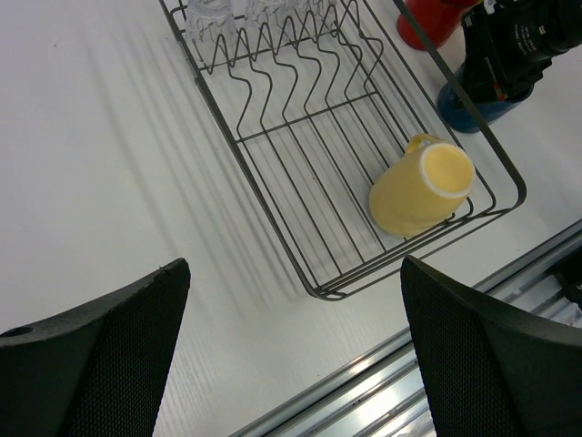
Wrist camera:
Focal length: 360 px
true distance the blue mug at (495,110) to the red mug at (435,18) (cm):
15
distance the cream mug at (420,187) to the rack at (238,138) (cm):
23
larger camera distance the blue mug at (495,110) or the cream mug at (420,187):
blue mug
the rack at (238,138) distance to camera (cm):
44
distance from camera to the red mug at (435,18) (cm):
48
